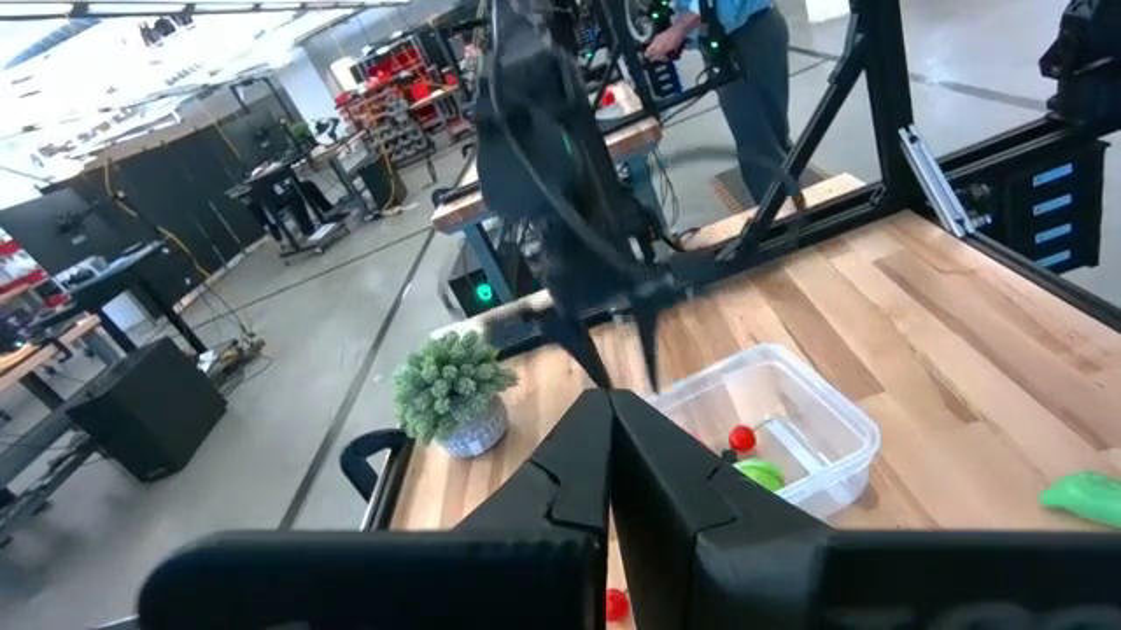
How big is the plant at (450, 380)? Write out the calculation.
Physical span ≈ 12.9 cm
Endpoints: (400, 418), (494, 348)
Span in pixels = √((494 − 400)² + (418 − 348)²) = 117 px
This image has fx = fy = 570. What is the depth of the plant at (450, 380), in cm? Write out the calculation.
Depth = focal length × physical span / span in pixels = 570 × 12.9 / 117 = 62.8 cm
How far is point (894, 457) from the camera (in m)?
0.455
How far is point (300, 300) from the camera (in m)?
4.173
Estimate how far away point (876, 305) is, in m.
0.612
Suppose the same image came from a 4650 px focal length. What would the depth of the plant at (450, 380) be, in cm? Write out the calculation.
Depth = focal length × physical span / span in pixels = 4650 × 12.9 / 117 = 512.7 cm
